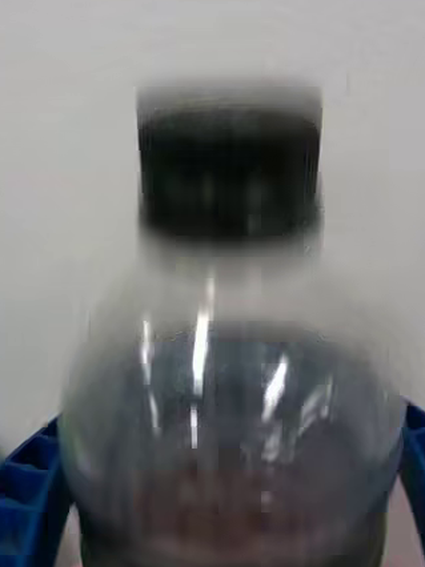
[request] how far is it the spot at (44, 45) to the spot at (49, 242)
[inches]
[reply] 3.2 inches
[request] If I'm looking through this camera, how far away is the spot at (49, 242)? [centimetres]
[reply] 23.6 centimetres
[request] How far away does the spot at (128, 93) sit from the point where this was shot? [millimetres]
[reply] 195 millimetres
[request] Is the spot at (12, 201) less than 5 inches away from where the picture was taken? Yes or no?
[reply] No
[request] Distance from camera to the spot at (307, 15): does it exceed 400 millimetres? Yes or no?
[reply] No
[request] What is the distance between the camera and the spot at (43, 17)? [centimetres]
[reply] 19.4 centimetres
